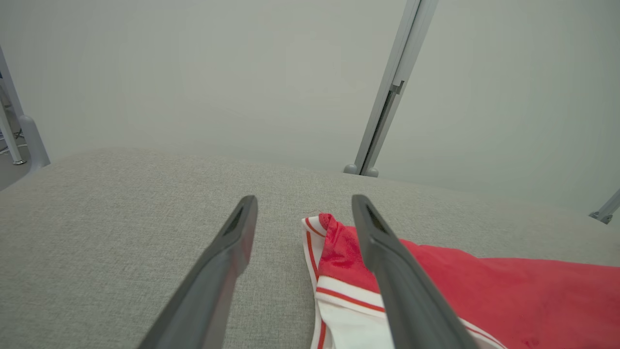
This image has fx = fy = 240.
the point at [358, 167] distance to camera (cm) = 76.0
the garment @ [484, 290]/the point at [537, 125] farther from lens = point at [537, 125]
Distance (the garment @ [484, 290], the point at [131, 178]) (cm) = 39.9
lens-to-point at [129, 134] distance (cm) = 66.5
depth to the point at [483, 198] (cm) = 44.4
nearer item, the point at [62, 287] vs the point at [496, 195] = point at [62, 287]
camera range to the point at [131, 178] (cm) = 28.8
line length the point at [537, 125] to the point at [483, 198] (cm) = 48.6
